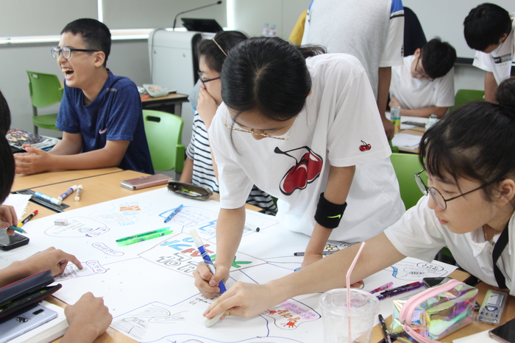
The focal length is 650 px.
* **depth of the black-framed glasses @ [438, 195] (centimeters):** 118.1
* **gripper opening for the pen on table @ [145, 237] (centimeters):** 1.4
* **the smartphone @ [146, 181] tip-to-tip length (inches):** 5.7
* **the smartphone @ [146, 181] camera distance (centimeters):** 186.0
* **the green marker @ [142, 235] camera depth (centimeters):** 148.6
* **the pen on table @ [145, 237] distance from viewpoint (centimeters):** 148.3
